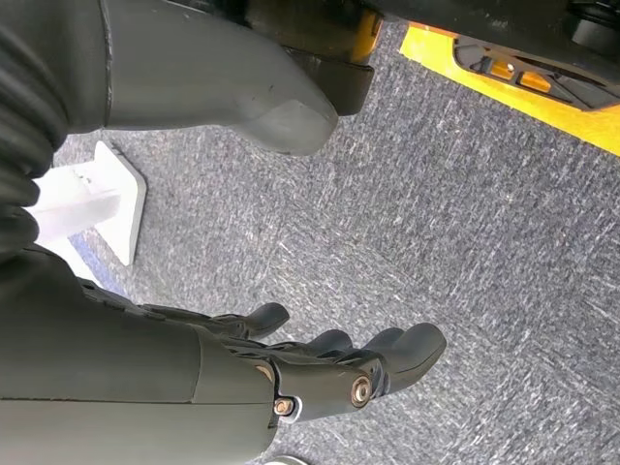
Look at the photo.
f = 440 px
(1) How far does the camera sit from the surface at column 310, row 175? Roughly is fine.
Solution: About 728 mm.
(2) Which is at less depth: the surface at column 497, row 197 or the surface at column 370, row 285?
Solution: The surface at column 497, row 197.
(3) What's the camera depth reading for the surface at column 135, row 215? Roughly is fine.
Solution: About 1059 mm.
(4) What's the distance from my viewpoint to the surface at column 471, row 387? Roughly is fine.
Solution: About 592 mm.
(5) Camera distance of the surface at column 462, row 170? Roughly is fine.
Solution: About 559 mm.
